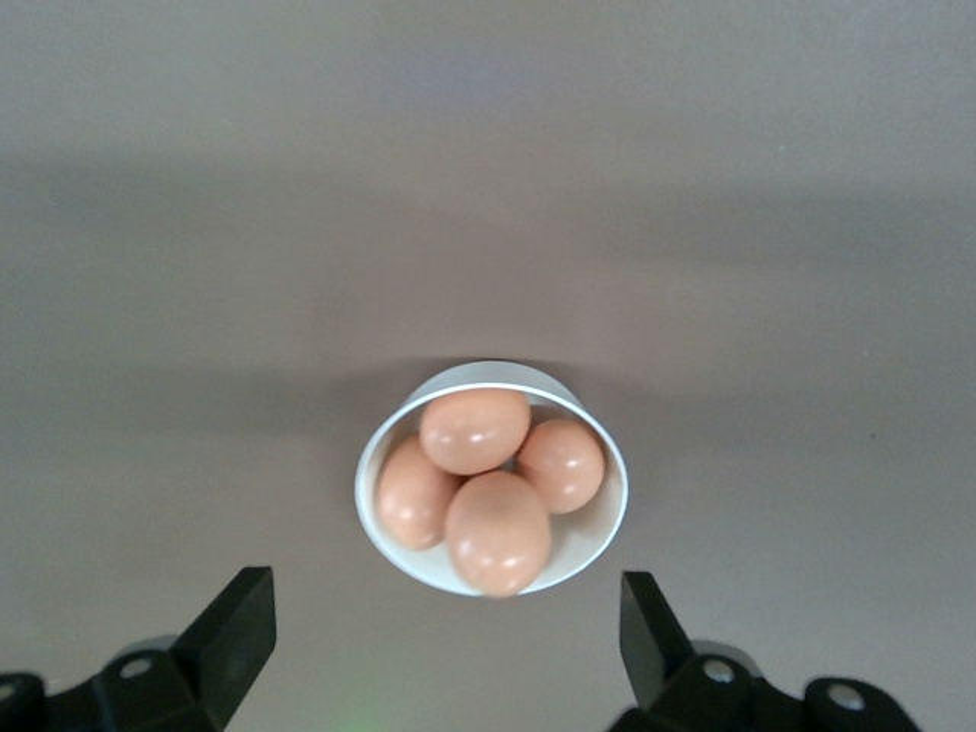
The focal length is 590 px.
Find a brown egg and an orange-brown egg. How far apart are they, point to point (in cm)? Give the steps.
Brown egg: at (499, 537), depth: about 23.8 cm
Orange-brown egg: at (560, 456), depth: about 25.8 cm
Difference in the image plane: about 4.0 cm
Depth difference = 25.8 - 23.8 = 2.0 cm
Total distance = sqrt(difference in the image plane^2 + depth difference^2) = sqrt(4.0^2 + 2.0^2) = 4.5 cm
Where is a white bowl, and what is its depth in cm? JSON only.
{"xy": [584, 532], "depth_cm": 27.9}
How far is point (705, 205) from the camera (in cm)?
24.8
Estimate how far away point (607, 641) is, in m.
0.36
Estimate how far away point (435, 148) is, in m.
0.24
